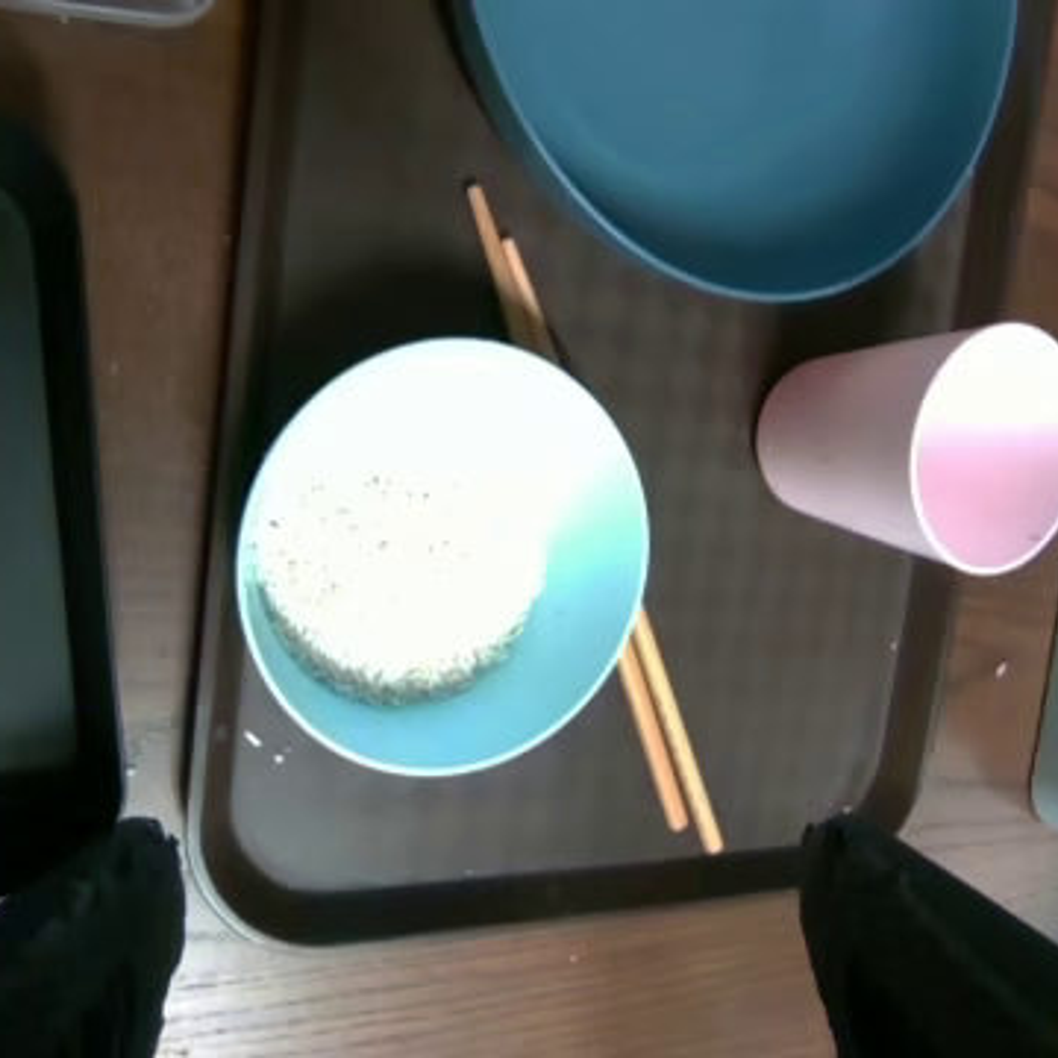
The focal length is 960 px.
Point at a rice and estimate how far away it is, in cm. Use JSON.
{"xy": [401, 568], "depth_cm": 29.1}
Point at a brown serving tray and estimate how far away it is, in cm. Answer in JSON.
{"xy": [348, 853], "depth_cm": 31.0}
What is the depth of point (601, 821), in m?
0.35
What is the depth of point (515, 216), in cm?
30.2
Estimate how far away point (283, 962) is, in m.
0.31
